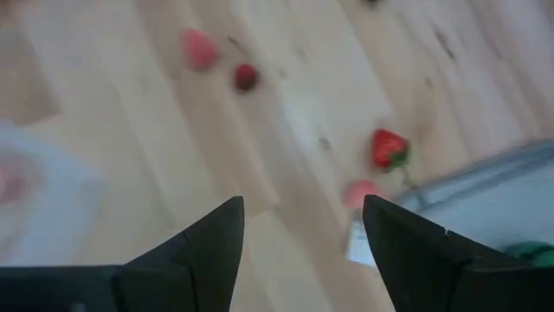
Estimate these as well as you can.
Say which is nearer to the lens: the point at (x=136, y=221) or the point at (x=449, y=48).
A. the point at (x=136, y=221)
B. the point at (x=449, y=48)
A
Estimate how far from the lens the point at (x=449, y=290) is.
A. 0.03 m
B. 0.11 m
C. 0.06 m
C
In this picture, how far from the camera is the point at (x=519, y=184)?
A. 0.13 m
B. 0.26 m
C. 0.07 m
B
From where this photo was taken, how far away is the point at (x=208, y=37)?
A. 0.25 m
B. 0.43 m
A
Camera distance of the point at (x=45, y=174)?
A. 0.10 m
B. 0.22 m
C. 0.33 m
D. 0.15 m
B
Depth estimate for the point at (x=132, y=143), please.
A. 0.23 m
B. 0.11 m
A
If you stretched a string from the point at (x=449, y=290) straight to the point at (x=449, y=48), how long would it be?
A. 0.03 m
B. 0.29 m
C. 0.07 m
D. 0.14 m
B
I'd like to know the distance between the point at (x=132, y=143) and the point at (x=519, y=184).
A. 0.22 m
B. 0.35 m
B
